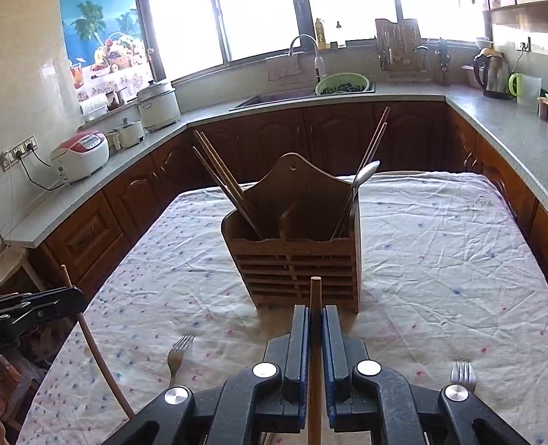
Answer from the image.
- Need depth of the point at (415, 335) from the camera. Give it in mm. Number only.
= 285
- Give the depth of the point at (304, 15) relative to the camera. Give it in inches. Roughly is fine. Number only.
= 66
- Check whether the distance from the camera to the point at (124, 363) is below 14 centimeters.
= No
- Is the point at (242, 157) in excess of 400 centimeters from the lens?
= No
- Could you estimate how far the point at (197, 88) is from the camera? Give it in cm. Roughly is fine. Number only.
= 208
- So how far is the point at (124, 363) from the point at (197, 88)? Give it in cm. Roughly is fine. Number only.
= 220
